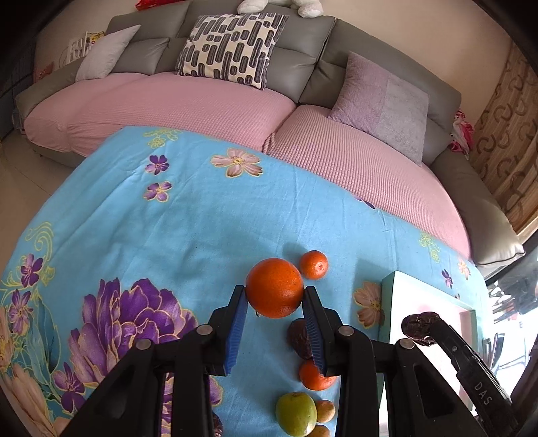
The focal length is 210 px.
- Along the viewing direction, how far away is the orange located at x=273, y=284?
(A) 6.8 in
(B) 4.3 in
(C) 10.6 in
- B
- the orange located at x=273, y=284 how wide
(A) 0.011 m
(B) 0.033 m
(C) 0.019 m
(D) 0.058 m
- B
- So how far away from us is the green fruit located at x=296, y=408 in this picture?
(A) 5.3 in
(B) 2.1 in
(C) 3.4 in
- A
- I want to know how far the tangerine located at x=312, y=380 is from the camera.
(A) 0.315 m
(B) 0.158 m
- B
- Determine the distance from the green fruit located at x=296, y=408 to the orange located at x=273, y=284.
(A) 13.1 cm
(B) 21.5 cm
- A
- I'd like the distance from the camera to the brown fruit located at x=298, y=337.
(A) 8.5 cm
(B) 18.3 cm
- B
